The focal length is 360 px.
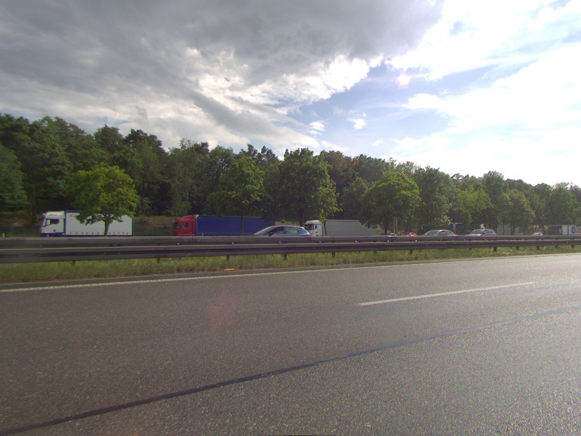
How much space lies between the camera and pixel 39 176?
51661 mm

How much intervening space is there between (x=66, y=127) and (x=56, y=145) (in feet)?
58.6

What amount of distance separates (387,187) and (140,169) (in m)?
44.7

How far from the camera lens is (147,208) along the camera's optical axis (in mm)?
77303

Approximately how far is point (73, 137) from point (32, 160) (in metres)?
20.6

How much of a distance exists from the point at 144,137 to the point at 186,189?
1238 cm

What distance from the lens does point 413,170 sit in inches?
2408

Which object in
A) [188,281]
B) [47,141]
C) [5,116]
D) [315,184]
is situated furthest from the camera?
[5,116]

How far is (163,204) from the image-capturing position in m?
80.0

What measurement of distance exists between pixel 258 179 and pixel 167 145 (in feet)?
104

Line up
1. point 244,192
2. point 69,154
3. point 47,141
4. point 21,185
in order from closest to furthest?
point 244,192 < point 21,185 < point 47,141 < point 69,154

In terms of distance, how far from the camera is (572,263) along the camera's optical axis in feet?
41.1

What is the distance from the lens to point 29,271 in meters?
8.20

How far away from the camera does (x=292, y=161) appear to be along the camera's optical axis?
41998mm

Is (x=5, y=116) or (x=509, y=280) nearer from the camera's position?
(x=509, y=280)

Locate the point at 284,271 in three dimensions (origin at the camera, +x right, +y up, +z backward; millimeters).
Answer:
(-163, -1372, -9546)

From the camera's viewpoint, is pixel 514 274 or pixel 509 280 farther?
pixel 514 274

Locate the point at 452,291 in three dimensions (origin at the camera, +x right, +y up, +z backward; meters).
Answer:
(3.41, -1.50, -7.42)

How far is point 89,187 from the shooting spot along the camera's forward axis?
3404 cm

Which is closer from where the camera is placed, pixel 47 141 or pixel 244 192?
pixel 244 192

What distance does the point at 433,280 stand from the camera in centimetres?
853

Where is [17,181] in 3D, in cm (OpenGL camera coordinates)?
(-3283, 421, -4421)

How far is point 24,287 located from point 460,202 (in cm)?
6556
